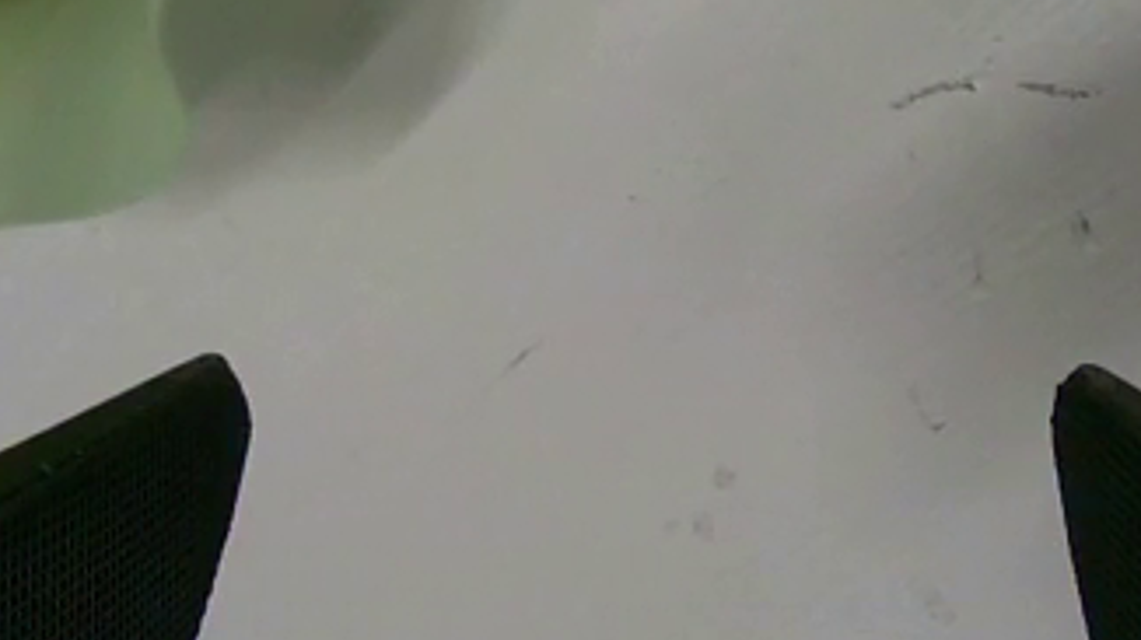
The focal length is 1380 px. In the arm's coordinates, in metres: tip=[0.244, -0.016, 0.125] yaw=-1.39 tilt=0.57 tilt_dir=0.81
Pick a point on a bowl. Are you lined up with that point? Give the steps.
Bowl: pixel (15, 106)
Spot straight below the gripper: (896, 62)
Gap right in the picture ≈ -0.166 m
Gap up in the picture ≈ -0.017 m
Picture right, in the arm's axes = (cos(yaw), sin(yaw)) = (cos(-1.39), sin(-1.39)) = (0.180, -0.984)
Picture up, in the arm's axes = (-sin(yaw), cos(yaw)) = (0.984, 0.180)
Move = gap right × picture right + gap up × picture up = -0.166 × (0.180, -0.984) + (-0.017) × (0.984, 0.180) = (-0.047, 0.160) m
Target = tip + move = (0.244, -0.016) + (-0.047, 0.160) = (0.197, 0.144) m
Length of the move = √((-0.047)² + 0.160²) = 0.167 m
Lined up (within 0.02 m)? 0.167 ≥ 0.02, so no
